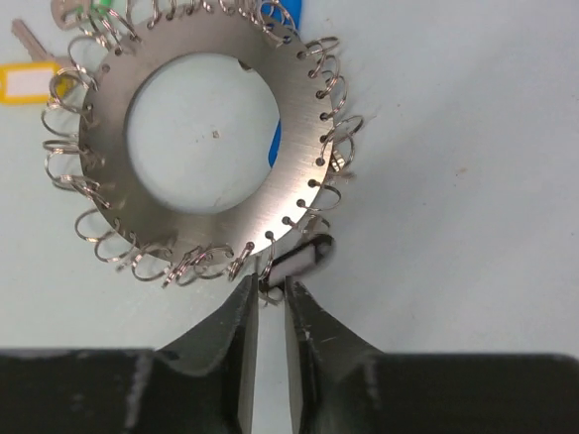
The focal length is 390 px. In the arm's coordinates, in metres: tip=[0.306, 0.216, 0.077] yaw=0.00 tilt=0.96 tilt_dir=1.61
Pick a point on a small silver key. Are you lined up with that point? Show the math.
Small silver key: pixel (37, 52)
Going straight down, the gripper lands at: (279, 279)
Error right in the image ≈ -0.141 m
Error up in the image ≈ 0.133 m
Image right, in the arm's axes = (cos(yaw), sin(yaw)) = (cos(0.00), sin(0.00)) = (1.000, 0.000)
Image up, in the arm's axes = (-sin(yaw), cos(yaw)) = (0.000, 1.000)
Move = error right × image right + error up × image up = -0.141 × (1.000, 0.000) + 0.133 × (0.000, 1.000) = (-0.141, 0.133) m
New position = tip + move = (0.306, 0.216) + (-0.141, 0.133) = (0.165, 0.349) m
Distance to move = √((-0.141)² + 0.133²) = 0.194 m
Lined up (within 0.02 m)? 0.194 ≥ 0.02, so no
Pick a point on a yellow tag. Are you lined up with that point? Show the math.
Yellow tag: pixel (22, 83)
Going straight down, the gripper lands at: (279, 279)
Error right in the image ≈ -0.148 m
Error up in the image ≈ 0.113 m
Image right, in the arm's axes = (cos(yaw), sin(yaw)) = (cos(0.00), sin(0.00)) = (1.000, 0.000)
Image up, in the arm's axes = (-sin(yaw), cos(yaw)) = (0.000, 1.000)
Move = error right × image right + error up × image up = -0.148 × (1.000, 0.000) + 0.113 × (0.000, 1.000) = (-0.148, 0.113) m
New position = tip + move = (0.306, 0.216) + (-0.148, 0.113) = (0.158, 0.329) m
Distance to move = √((-0.148)² + 0.113²) = 0.186 m
Lined up (within 0.02 m)? 0.186 ≥ 0.02, so no
